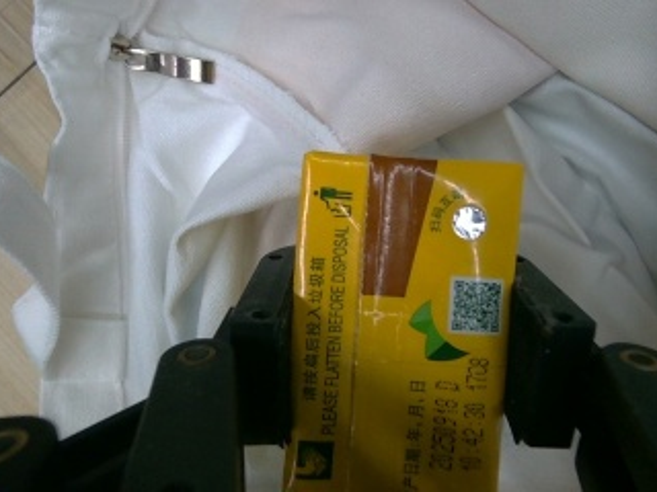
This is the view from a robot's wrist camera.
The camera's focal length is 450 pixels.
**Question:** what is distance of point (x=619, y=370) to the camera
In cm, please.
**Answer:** 6.1cm, roughly.

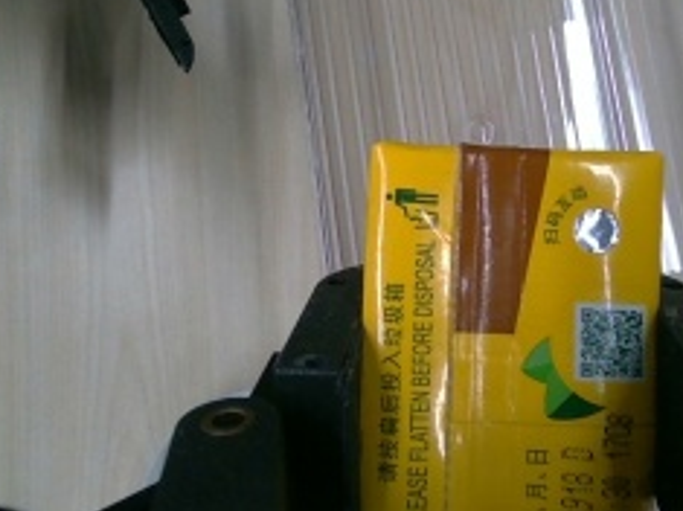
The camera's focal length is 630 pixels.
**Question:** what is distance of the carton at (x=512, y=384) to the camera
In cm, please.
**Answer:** 7.7cm, roughly.

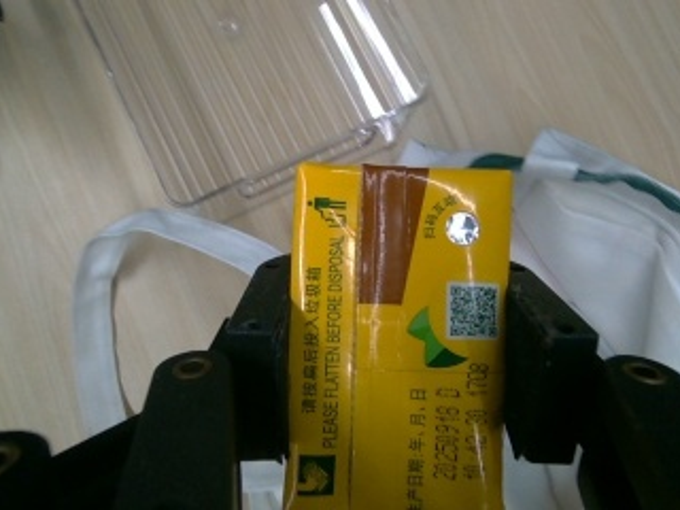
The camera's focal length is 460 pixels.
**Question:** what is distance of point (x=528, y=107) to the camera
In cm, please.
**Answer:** 33.6cm, roughly.

